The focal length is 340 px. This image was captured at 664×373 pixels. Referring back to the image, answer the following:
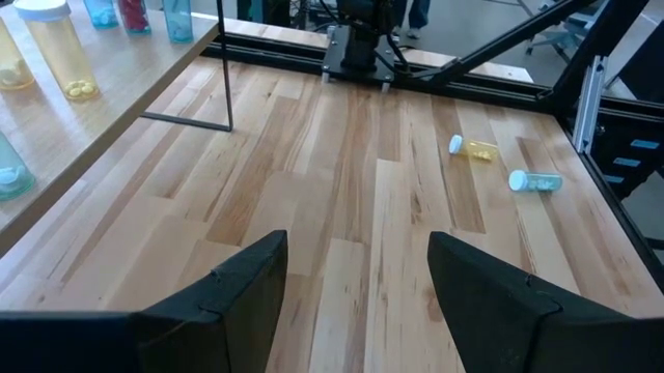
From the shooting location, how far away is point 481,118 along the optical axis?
1.838ft

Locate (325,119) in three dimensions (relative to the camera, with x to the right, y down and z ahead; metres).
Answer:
(-0.014, -0.105, 0.508)

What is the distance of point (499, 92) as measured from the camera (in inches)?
23.37

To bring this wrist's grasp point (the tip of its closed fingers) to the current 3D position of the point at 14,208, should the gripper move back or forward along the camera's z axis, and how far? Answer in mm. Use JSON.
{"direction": "forward", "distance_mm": 60}

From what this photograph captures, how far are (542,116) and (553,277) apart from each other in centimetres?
34.9

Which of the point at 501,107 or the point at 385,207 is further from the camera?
the point at 501,107

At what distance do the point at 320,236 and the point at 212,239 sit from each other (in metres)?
0.110

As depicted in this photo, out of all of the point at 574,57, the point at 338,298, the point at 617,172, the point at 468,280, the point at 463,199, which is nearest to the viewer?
the point at 468,280

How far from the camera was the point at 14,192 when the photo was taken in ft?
0.570

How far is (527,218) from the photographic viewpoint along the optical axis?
411 millimetres

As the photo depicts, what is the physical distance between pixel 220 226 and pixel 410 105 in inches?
14.67

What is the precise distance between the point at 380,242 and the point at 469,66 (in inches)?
14.49

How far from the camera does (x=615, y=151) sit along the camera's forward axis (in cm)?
61.2

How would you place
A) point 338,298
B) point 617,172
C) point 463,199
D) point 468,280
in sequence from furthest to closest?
point 617,172 → point 463,199 → point 338,298 → point 468,280

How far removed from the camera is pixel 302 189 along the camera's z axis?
15.87 inches

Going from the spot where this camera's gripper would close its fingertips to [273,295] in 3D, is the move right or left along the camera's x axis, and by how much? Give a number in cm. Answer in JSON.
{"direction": "left", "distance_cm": 2.6}

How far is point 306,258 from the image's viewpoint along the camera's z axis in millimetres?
337

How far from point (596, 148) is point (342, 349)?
61.9 cm

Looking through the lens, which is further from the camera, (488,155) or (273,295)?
(488,155)

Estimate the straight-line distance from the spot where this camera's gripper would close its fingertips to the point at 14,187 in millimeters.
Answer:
190

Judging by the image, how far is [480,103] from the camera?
597 mm

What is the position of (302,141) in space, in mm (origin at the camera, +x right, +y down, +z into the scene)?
(-44, -66, 466)

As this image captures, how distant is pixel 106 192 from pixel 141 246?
91 millimetres

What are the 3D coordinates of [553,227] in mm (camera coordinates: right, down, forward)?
(266, 46, 404)

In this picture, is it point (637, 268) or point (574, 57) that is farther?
point (574, 57)

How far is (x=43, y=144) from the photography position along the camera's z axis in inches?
8.02

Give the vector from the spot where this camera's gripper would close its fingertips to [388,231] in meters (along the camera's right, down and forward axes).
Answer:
(0.050, 0.028, 0.262)
